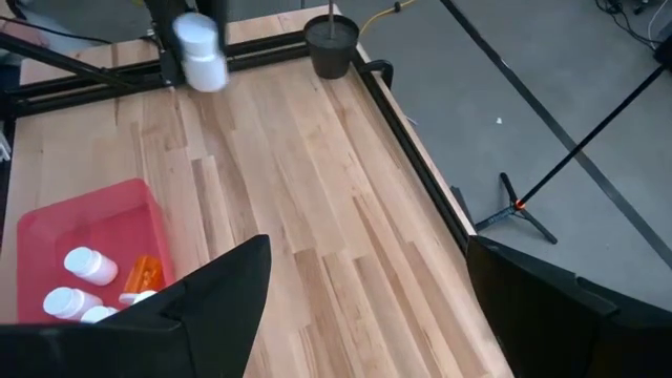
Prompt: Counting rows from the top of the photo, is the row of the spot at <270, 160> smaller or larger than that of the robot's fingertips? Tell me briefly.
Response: The row number is smaller for the spot at <270, 160>.

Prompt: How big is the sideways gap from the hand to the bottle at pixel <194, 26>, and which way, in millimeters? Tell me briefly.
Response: 146 millimetres to the left to line up with the bottle at pixel <194, 26>.

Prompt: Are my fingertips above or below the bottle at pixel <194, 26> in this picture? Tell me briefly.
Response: The fingertips appear below the bottle at pixel <194, 26> in the picture.

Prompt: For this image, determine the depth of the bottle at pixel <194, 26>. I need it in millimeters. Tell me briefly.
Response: It's about 308 millimetres away.

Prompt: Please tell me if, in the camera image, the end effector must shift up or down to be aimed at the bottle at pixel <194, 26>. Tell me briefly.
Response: Up, in its own frame.

